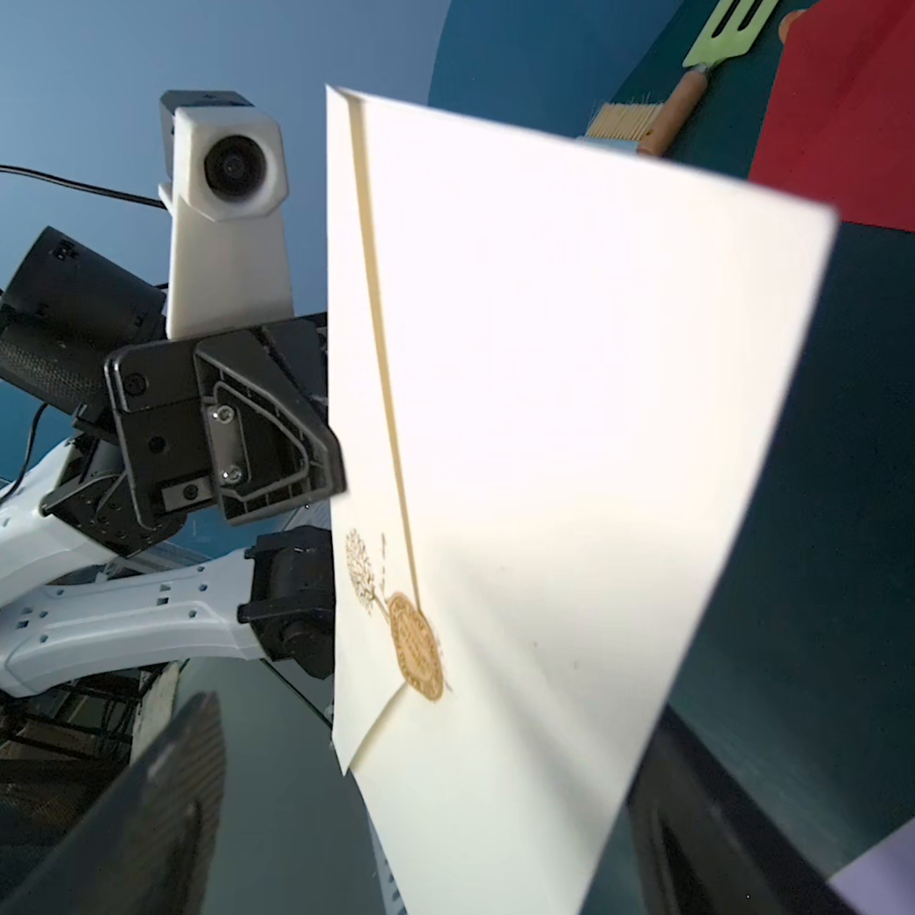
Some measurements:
Does the envelope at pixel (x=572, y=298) fail to be farther from the lens than the round gold seal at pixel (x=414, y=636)? Answer in JSON.
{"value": "yes"}
If the envelope were packed so it is in the same image column as the round gold seal, would that mean pushing it right? Answer in JSON.
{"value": "no"}
Would the round gold seal lead if the envelope and the round gold seal got reeled in toward the camera together? Answer in JSON.
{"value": "no"}
Passing an item from the spot of the envelope to the spot of the round gold seal, which image direction does it move: left or right? Answer in JSON.
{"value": "left"}
